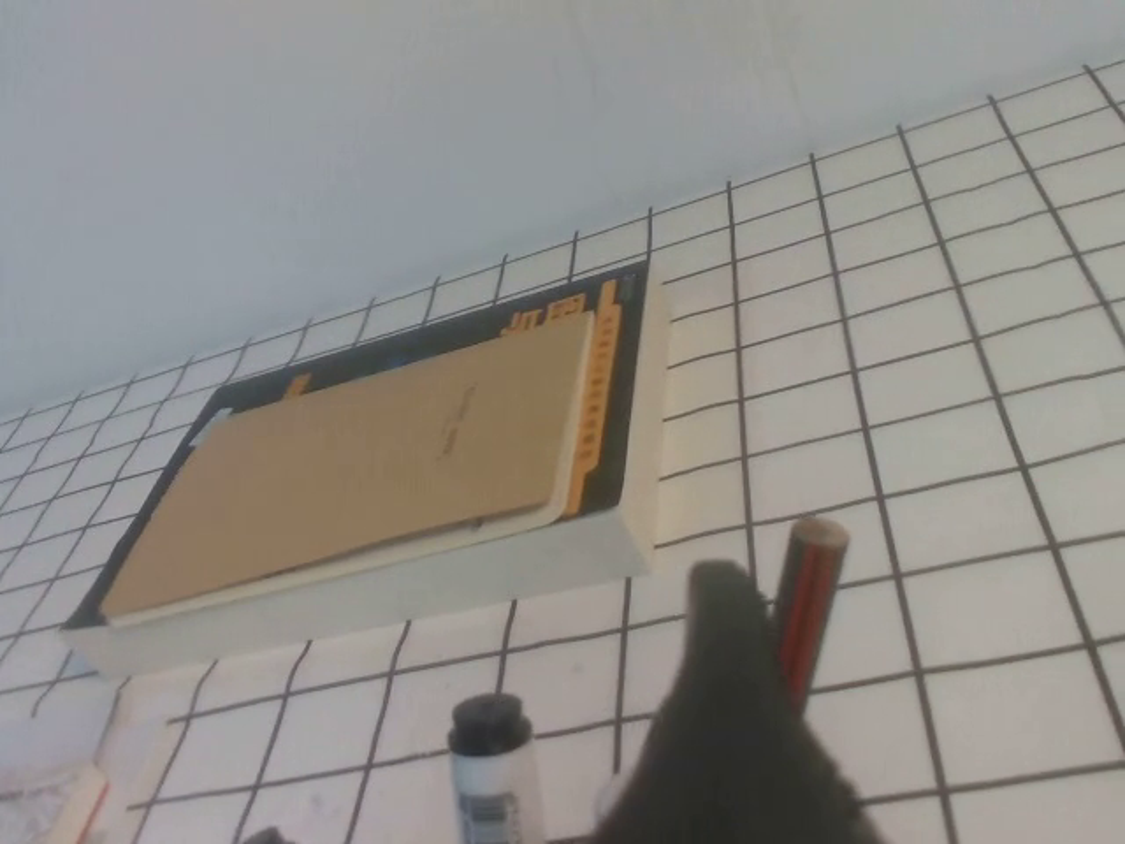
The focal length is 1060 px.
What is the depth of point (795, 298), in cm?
50.5
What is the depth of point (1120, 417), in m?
0.367
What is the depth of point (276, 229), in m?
0.677
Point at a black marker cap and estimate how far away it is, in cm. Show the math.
Position in the image: (489, 725)
Edges: (454, 728), (527, 721)
Size in the image = sqrt((527 - 454)^2 + (728 - 721)^2) = 73 px
True size ≈ 1.3 cm
Depth = focal length * true size / size in the image = 1060 * 1.3 / 73 = 18.9 cm
